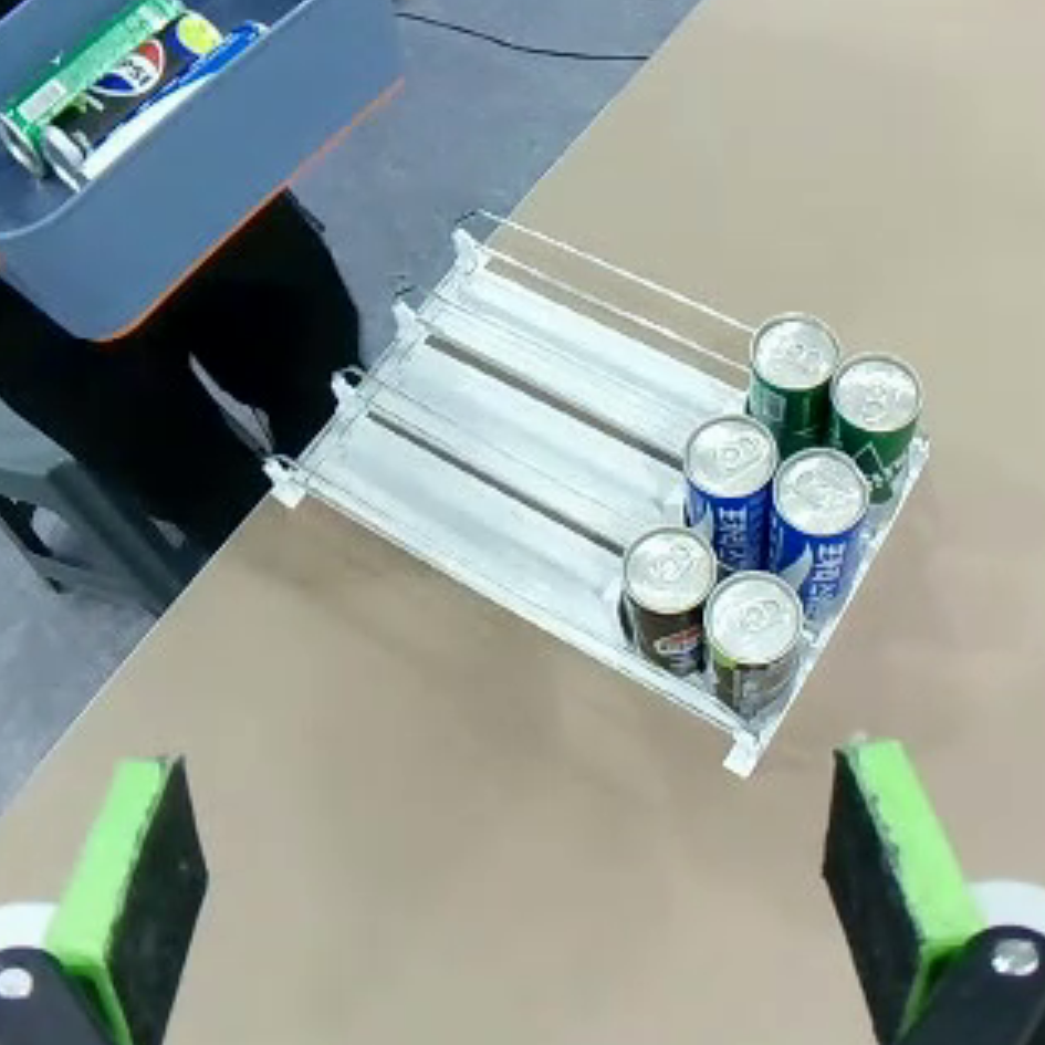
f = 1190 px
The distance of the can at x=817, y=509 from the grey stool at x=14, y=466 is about 118.2 cm.
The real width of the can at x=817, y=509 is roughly 4.8 cm.
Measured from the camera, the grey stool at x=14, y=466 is 146.8 cm away.
